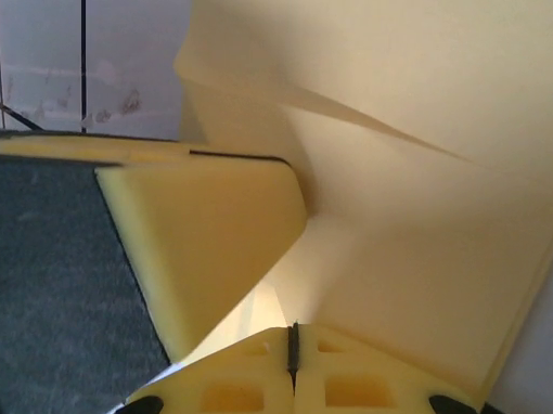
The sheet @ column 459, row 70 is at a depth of 2.8 in.
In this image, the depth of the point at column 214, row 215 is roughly 3.0 in.
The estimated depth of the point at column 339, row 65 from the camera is 3.4 in.
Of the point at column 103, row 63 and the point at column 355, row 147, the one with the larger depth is the point at column 103, row 63.
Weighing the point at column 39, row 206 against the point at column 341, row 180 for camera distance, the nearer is the point at column 39, row 206.
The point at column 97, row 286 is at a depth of 2.7 in.
